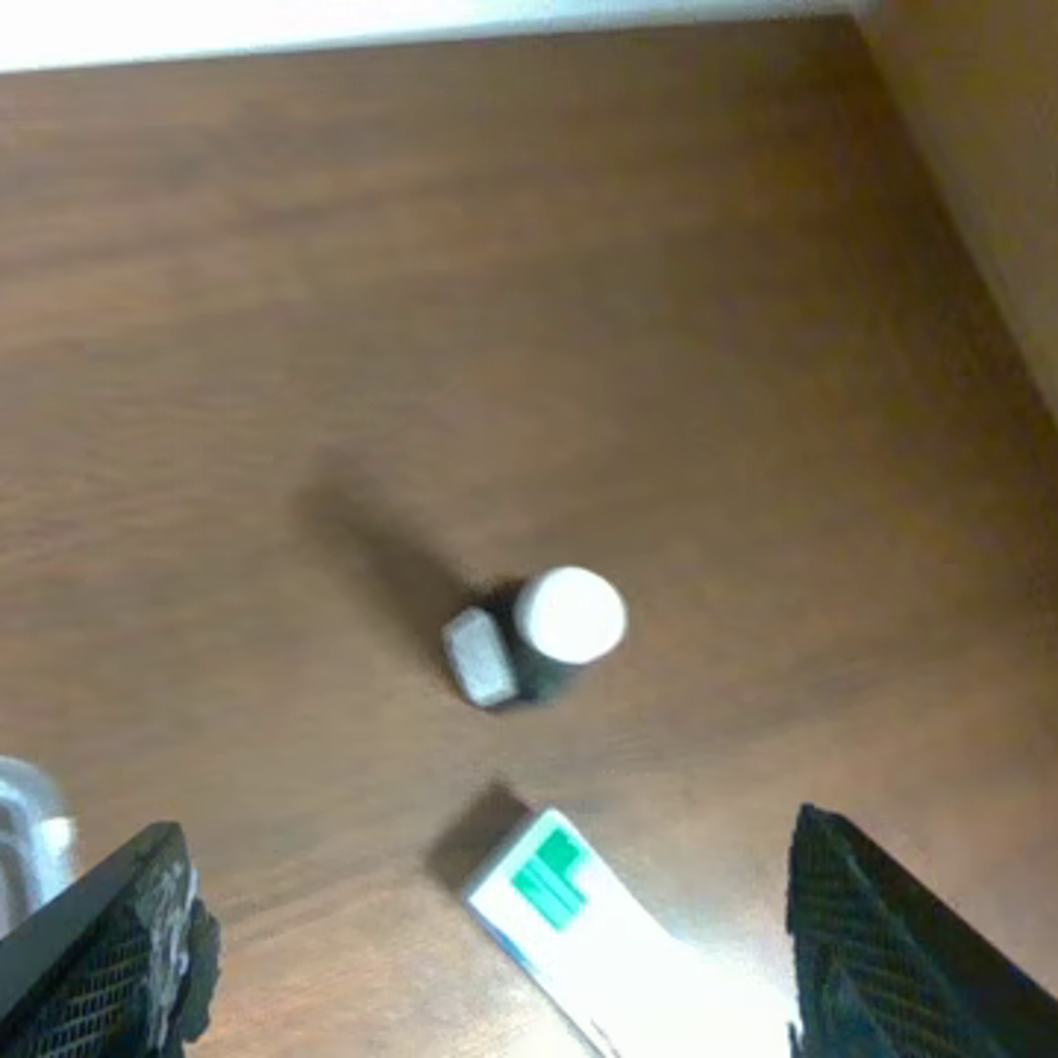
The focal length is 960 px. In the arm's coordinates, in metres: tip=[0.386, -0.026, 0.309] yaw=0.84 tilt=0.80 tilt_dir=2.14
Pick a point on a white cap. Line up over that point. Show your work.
White cap: pixel (568, 606)
Spot straight below the gripper: (242, 859)
Error right in the picture ≈ 0.098 m
Error up in the picture ≈ 0.085 m
Picture right, in the arm's axes = (cos(yaw), sin(yaw)) = (cos(0.84), sin(0.84)) = (0.667, 0.745)
Picture up, in the arm's axes = (-sin(yaw), cos(yaw)) = (-0.745, 0.667)
Move = error right × picture right + error up × picture up = 0.098 × (0.667, 0.745) + 0.085 × (-0.745, 0.667) = (0.002, 0.130) m
New position = tip + move = (0.386, -0.026) + (0.002, 0.130) = (0.388, 0.104) m
Distance to move = √(0.002² + 0.130²) = 0.130 m
Lined up before the move (within 0.02 m)? 0.130 ≥ 0.02, so no
